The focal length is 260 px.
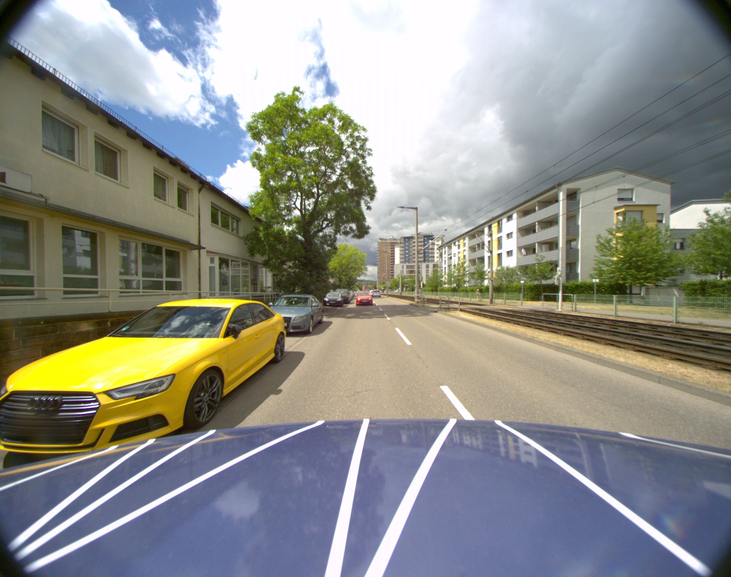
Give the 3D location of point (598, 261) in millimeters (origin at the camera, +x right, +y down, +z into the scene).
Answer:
(22539, -2859, 24940)

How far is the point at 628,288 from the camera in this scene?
2836 centimetres

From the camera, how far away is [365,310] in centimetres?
2008

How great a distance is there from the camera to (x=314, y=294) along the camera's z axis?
1686cm

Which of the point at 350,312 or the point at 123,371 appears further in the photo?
the point at 350,312

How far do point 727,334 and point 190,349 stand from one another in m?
15.6

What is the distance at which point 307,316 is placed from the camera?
357 inches

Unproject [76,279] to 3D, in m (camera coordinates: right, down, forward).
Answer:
(-8.36, -0.36, 7.39)

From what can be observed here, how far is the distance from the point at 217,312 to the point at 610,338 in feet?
38.0

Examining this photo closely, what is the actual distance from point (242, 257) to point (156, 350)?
51.9ft

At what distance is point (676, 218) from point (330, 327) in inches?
1912

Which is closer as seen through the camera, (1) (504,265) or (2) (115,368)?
(2) (115,368)

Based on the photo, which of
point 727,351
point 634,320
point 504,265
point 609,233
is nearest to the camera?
point 727,351

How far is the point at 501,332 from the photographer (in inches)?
348

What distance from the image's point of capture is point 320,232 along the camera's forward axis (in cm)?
1988

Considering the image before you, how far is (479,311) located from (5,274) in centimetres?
2124

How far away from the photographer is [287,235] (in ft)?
65.7

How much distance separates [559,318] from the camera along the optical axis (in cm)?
1316

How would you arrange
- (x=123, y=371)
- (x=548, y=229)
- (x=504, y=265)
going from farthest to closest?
1. (x=504, y=265)
2. (x=548, y=229)
3. (x=123, y=371)

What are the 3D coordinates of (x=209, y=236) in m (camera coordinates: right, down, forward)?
(-8.43, -2.91, 13.72)

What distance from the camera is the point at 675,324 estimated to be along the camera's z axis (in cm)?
1058

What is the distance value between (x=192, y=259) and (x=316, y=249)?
7.23m

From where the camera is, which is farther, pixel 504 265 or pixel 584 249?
pixel 504 265
